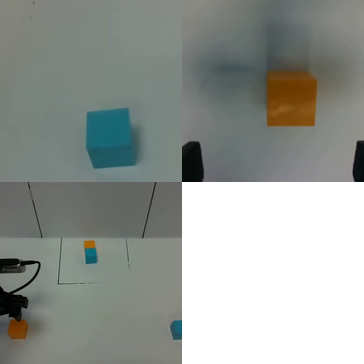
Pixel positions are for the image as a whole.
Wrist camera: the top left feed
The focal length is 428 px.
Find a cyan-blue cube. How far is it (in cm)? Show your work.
Location: (111, 137)
Endpoints: (107, 110), (112, 167)
Apparent span = √((112 - 107)² + (167 - 110)²) = 57 px
Actual span ≈ 5.5 cm
Distance = focal length · actual span / apparent span = 428 · 5.5 / 57 = 41.3 cm
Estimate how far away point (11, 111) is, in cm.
47.7
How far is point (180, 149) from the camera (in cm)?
41.7
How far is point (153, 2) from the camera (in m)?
0.55
